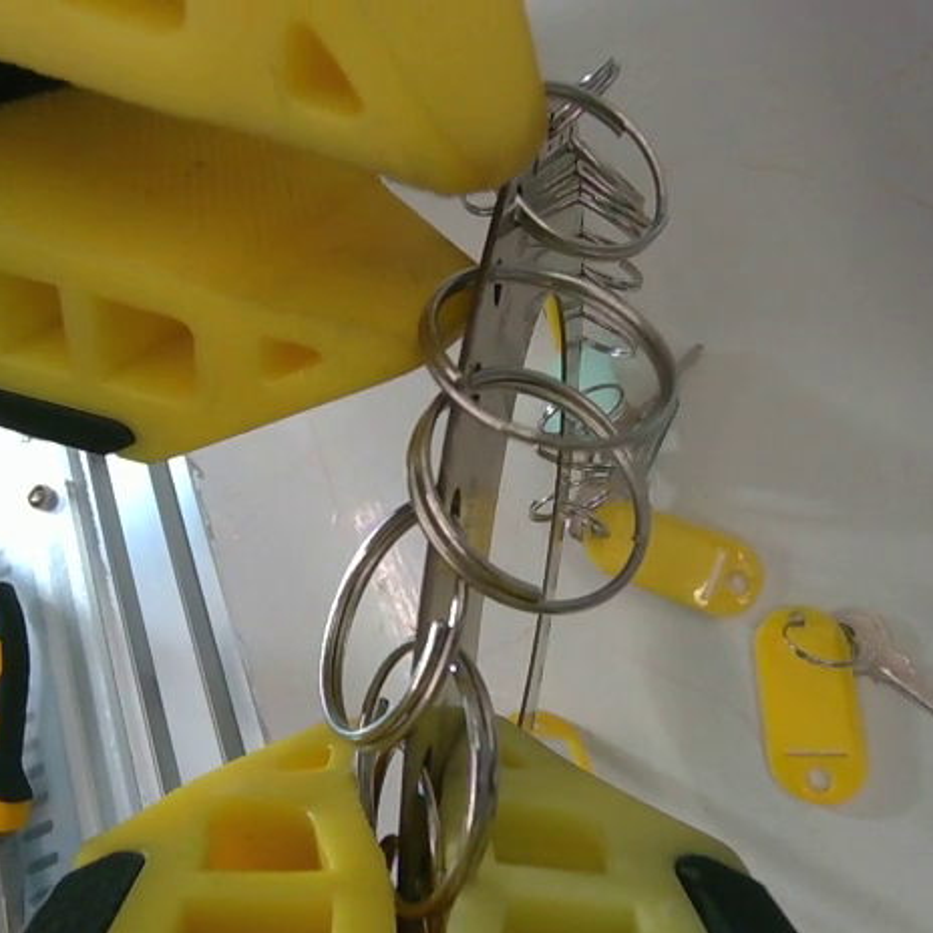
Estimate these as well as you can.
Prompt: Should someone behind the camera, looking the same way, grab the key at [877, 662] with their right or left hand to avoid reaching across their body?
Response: Right

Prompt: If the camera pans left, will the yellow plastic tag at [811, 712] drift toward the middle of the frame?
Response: No

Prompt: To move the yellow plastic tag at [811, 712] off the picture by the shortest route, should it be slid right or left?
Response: Right

